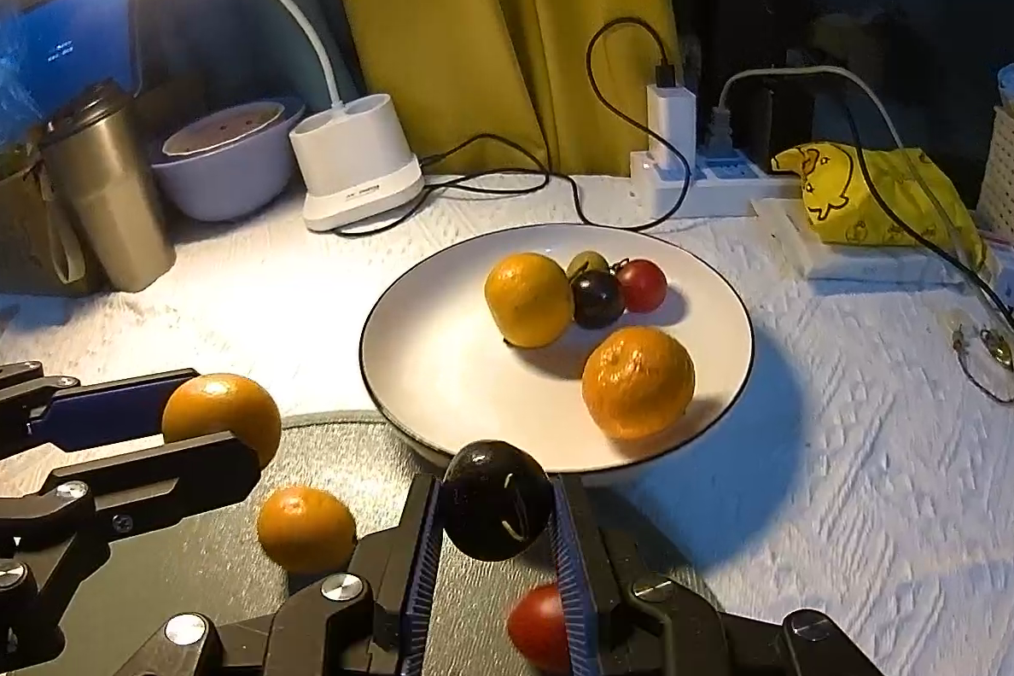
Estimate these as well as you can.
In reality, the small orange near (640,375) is four centimetres wide.
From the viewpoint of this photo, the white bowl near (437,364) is twenty-five centimetres away.
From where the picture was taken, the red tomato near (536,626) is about fourteen centimetres away.
